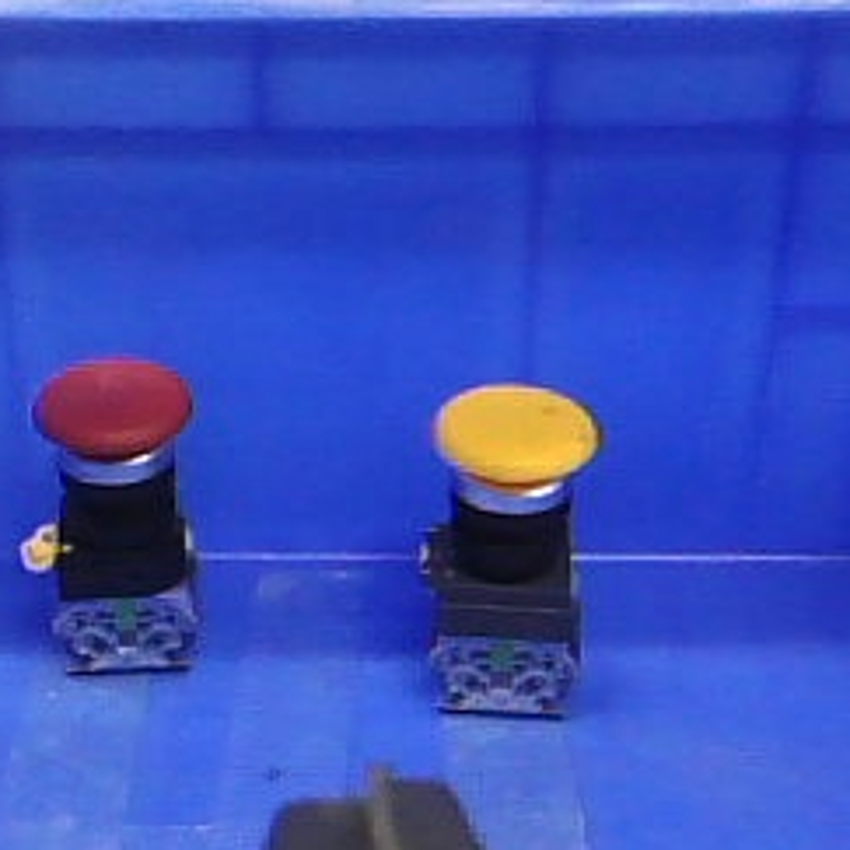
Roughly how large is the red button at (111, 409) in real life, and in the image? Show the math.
Actual size ≈ 3.6 cm
Edge pixels: (36, 409), (190, 409)
Size in pixels = 190 - 36 = 154 px
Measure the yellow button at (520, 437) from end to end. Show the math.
Actual size ≈ 3.7 cm
Edge pixels: (435, 437), (599, 437)
Size in pixels = 599 - 435 = 164 px
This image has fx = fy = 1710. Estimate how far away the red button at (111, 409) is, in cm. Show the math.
Depth = focal length · actual size / size in pixels = 1710 · 3.6 / 154 = 40.0 cm
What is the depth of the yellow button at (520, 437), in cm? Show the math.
Depth = focal length · actual size / size in pixels = 1710 · 3.7 / 164 = 38.6 cm
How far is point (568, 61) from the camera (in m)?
0.405
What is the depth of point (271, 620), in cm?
45.1
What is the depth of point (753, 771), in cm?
39.8
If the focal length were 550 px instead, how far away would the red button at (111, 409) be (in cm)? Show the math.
Depth = focal length · actual size / size in pixels = 550 · 3.6 / 154 = 12.9 cm
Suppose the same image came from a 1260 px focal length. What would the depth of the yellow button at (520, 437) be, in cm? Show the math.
Depth = focal length · actual size / size in pixels = 1260 · 3.7 / 164 = 28.4 cm
